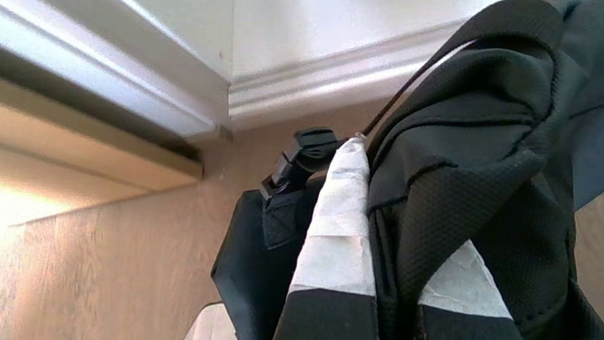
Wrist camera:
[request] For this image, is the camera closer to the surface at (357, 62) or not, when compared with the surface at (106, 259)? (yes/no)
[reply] yes
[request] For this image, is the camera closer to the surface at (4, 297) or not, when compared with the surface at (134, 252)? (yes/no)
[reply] no
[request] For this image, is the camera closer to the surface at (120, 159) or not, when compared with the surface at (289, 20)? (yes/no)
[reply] yes
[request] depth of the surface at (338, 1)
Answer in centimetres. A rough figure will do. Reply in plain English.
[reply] Along the camera's viewing axis, the surface at (338, 1) is 100 centimeters out.
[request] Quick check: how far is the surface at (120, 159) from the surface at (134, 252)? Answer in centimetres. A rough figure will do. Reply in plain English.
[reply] The actual distance between the surface at (120, 159) and the surface at (134, 252) is close to 36 centimeters.
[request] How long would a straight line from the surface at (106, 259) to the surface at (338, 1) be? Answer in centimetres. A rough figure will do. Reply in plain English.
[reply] Straight-line distance, the surface at (106, 259) to the surface at (338, 1): 93 centimeters.
